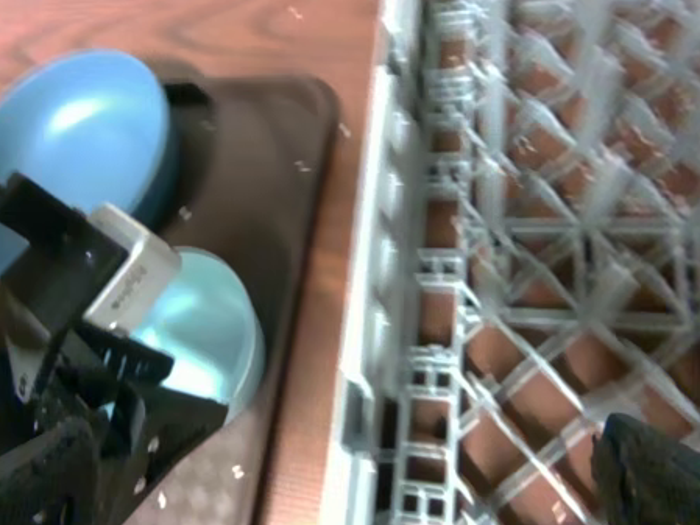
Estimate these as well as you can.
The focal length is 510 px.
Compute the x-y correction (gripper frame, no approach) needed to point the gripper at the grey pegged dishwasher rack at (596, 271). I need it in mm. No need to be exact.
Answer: Right: 145 mm, then down: 44 mm
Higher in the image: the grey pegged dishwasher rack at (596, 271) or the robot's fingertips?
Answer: The grey pegged dishwasher rack at (596, 271)
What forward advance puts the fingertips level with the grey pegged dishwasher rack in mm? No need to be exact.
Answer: 188 mm
